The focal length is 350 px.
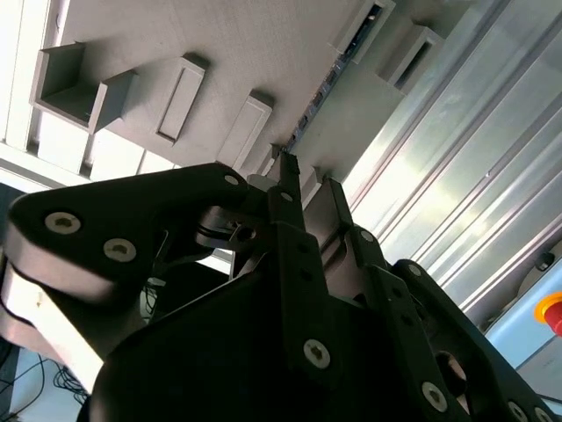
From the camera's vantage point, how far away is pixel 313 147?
0.250m

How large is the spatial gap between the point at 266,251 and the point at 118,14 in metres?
0.192

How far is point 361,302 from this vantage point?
102 mm

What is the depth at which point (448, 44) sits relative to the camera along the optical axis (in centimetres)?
21.9

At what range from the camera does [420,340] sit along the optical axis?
82mm

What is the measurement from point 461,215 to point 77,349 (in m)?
0.288

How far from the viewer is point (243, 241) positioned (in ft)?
0.359

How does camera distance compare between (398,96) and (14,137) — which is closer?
(398,96)

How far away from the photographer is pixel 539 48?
0.720 feet

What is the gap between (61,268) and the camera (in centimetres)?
6.5

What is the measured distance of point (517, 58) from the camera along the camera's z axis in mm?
222

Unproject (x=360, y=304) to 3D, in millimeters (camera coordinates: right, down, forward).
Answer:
(23, 27, 98)

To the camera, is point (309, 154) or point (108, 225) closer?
point (108, 225)

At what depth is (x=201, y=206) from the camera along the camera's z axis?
0.335ft

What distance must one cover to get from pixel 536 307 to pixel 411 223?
123 mm

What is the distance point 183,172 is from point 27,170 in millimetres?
236

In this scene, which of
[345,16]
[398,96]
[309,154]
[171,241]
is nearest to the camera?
[171,241]

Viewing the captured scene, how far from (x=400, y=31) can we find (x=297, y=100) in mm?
75

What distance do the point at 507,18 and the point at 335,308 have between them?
226 mm

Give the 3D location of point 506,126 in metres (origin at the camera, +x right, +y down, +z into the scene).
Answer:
(0.161, -0.058, 0.245)

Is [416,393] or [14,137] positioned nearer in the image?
[416,393]

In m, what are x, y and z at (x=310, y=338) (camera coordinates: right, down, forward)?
(0.006, 0.026, 0.069)

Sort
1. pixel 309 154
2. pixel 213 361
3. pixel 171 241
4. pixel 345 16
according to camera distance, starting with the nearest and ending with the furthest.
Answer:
pixel 213 361
pixel 171 241
pixel 345 16
pixel 309 154
